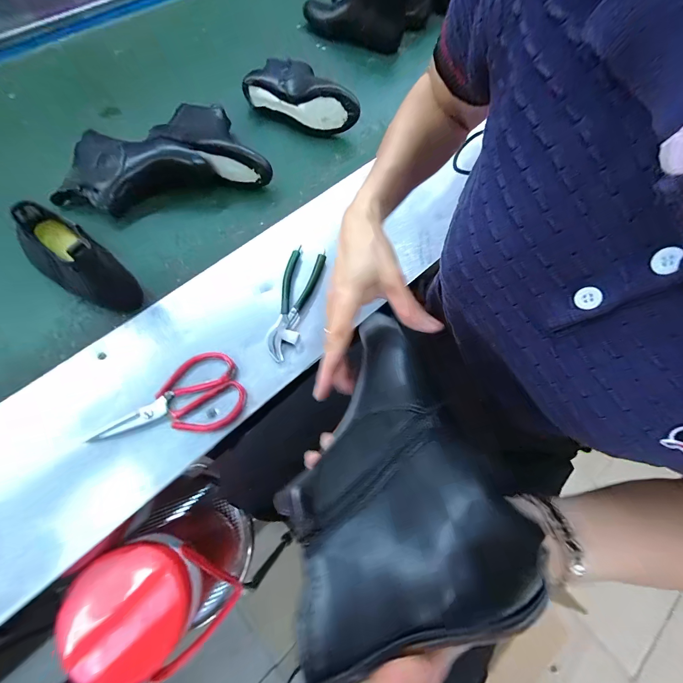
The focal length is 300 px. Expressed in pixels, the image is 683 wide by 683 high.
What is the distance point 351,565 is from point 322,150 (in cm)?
68.6

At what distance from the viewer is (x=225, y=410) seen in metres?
0.404

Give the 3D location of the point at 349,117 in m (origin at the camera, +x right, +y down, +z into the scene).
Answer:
(0.015, -0.437, 0.579)

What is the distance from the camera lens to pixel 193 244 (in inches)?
20.63

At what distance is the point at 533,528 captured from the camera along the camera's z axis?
0.137 metres

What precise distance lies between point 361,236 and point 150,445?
0.368 metres

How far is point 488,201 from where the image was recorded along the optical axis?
18.8cm

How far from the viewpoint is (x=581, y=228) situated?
160 millimetres

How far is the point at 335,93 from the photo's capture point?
0.556 meters

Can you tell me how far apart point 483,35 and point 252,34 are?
45.84 inches

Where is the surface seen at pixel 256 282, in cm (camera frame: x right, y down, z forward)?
(-13.7, -9.5, 47.7)

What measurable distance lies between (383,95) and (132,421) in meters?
0.924

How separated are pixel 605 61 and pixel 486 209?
0.244ft

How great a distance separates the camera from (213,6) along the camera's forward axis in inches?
33.05

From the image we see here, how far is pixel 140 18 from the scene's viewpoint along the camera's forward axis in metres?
0.740

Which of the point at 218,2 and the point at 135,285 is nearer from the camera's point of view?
the point at 135,285

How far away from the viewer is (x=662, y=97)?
0.126 meters

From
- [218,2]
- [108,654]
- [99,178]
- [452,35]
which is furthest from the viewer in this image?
[218,2]

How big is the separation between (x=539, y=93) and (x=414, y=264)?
13.77 inches

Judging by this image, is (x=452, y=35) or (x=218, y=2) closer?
(x=452, y=35)

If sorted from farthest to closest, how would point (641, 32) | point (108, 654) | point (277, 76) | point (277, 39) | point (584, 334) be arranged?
point (277, 39), point (277, 76), point (108, 654), point (584, 334), point (641, 32)

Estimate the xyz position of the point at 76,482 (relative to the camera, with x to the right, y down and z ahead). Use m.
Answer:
(-0.330, 0.176, 0.369)

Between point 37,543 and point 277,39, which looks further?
point 277,39
